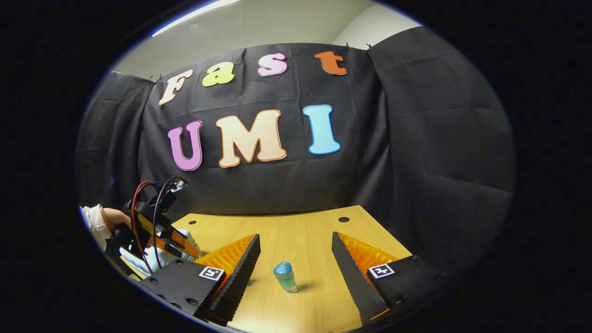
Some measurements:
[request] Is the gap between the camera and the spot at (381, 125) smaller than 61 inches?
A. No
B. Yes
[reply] B
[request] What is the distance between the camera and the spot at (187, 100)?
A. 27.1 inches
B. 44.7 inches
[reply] A
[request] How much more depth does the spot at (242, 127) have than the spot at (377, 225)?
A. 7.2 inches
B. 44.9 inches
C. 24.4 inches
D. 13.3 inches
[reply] A
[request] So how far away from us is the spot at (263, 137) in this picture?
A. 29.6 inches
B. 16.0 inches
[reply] A
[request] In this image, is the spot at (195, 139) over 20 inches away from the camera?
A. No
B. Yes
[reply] B
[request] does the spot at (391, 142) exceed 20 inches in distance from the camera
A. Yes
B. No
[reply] A
